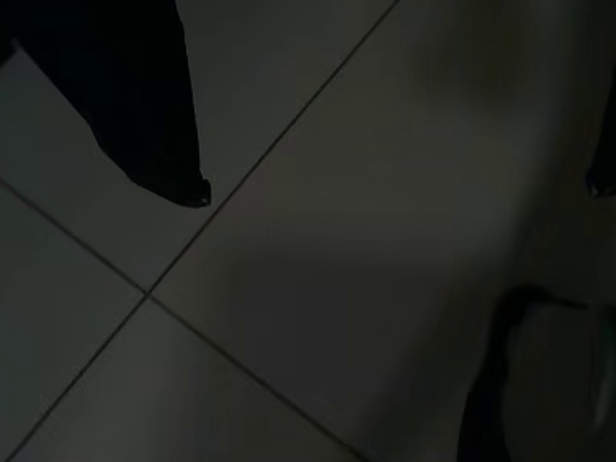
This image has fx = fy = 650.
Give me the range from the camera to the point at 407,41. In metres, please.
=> It's 0.683 metres away.
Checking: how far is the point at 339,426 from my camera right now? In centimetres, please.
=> Somewhere near 56.2 centimetres.
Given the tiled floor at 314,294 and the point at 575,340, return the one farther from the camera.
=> The tiled floor at 314,294 lies farther out.
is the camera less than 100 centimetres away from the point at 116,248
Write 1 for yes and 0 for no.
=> 1
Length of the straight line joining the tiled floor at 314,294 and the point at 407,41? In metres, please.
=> About 0.284 metres.
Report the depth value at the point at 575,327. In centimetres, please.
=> It's 24.7 centimetres away.
